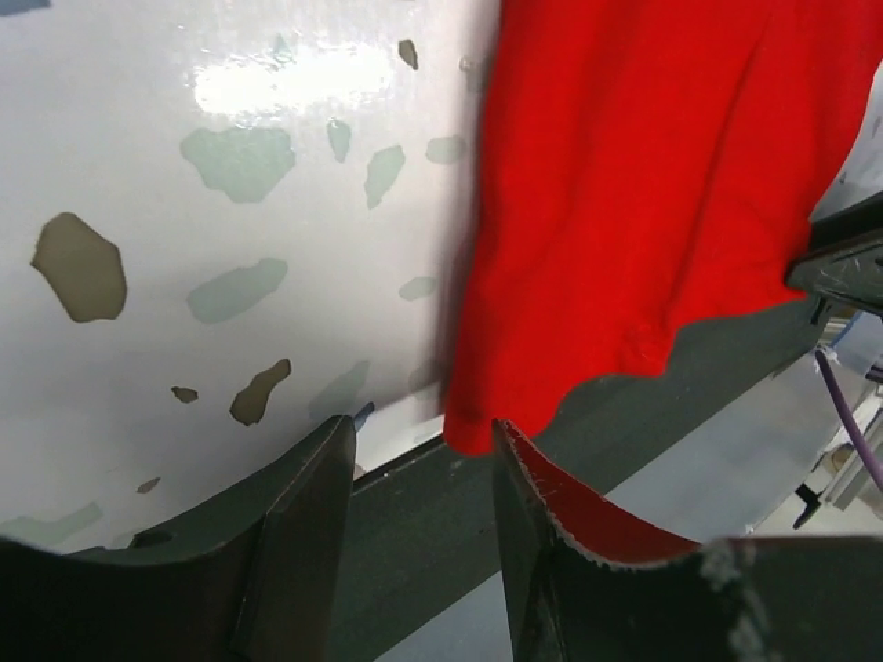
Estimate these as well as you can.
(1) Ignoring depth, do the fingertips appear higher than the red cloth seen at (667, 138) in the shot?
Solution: No.
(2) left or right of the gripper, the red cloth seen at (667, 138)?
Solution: Hmm, right.
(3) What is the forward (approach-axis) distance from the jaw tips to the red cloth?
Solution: Estimated 6.9 cm.
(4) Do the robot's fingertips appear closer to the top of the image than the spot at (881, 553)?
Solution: Yes.
